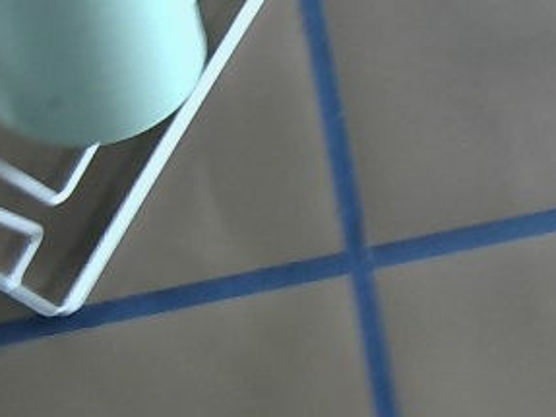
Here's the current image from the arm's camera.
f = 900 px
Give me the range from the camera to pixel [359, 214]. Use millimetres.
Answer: Somewhere near 382 millimetres.
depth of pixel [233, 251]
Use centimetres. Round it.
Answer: It's 39 centimetres away.
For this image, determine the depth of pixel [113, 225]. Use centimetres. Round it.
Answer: Roughly 39 centimetres.
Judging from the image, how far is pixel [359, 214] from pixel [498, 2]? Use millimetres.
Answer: It's about 111 millimetres.
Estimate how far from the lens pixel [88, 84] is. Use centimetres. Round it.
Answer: It's 28 centimetres away.
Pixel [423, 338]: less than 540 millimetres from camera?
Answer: Yes
